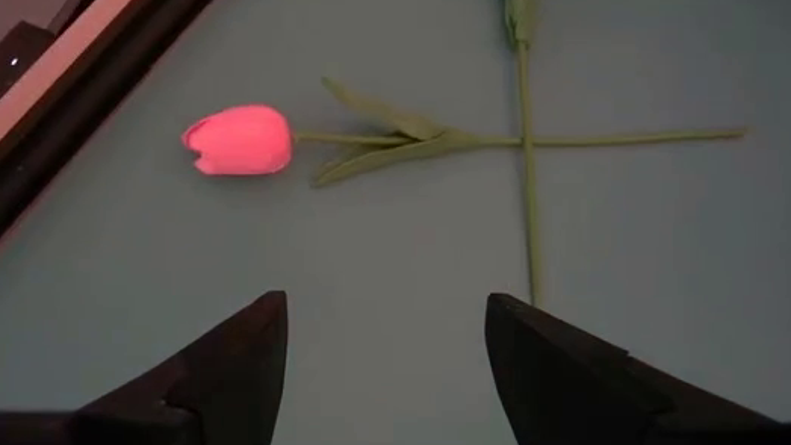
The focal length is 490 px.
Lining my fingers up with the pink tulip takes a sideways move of 6.1 centimetres to the left.
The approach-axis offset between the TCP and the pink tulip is 13.4 centimetres.
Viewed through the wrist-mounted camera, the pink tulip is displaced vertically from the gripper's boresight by 1.7 centimetres up.
